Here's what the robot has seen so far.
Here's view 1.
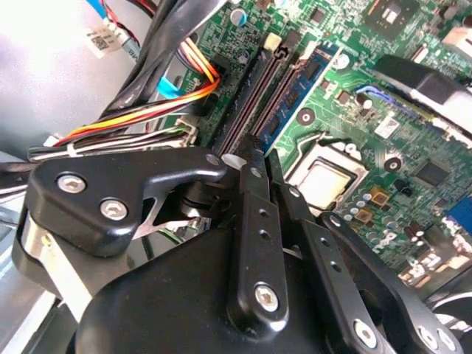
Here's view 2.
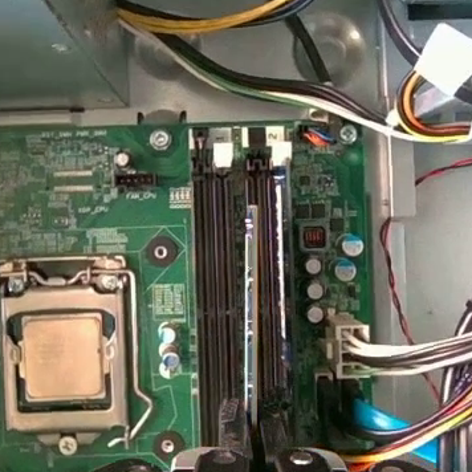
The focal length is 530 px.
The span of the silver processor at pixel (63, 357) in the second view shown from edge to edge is 3 cm.
